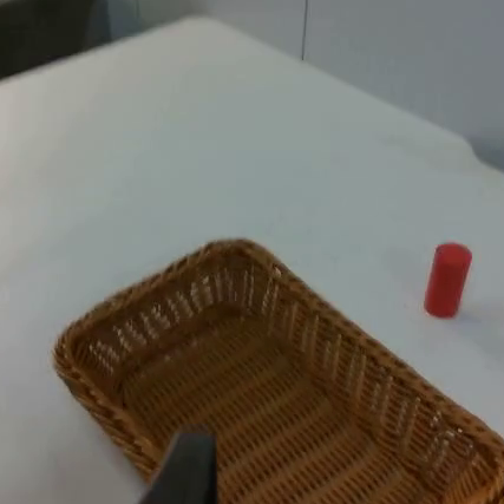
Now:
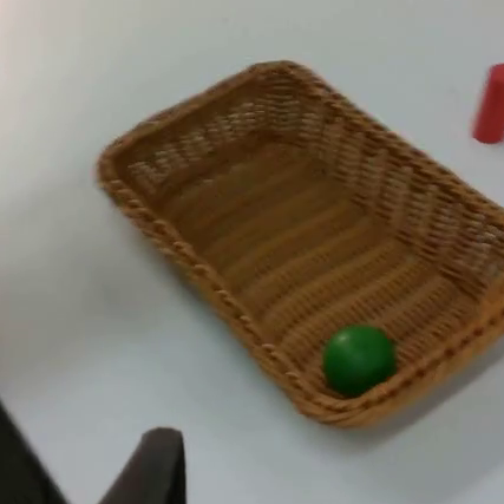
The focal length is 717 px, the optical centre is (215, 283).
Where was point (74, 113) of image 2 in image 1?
[33, 280]
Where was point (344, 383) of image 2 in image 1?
out of view
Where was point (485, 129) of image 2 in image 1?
[436, 304]
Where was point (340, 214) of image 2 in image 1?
[300, 395]
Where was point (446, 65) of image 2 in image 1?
[396, 233]
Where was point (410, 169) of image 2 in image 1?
[365, 358]
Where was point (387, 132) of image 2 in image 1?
[343, 320]
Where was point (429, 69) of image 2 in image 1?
[380, 236]
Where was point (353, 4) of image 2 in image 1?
[306, 167]
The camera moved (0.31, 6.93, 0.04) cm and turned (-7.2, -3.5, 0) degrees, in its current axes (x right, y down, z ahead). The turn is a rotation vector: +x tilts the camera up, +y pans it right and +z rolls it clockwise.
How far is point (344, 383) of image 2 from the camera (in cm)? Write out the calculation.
Match in image 1: out of view, so can't triangulate
Estimated depth: about 42.1 cm
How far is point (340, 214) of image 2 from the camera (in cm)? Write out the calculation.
Match in image 1: (300, 395)
Lens distortion: small
Without the rotation = (300, 395) rotated by (7.2, 3.5, 0) degrees = (344, 305)
Parallax in y = 305 - 214 = 91 px
Pixels from centre = 305 - 283 = 22 px
Depth = (focal length * move down - pixels from centre * move ahead) / parallax = (717 * 6.93 - 22 * 0.04) / 91 = (4968.81 - 0.88) / 91 = 4967.93 / 91 = 54.6 cm
